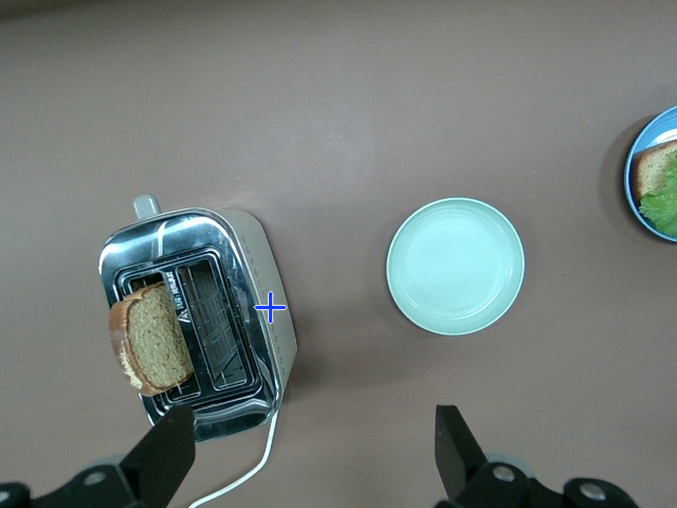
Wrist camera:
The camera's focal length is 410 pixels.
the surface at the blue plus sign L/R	left
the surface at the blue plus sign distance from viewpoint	18.8 inches
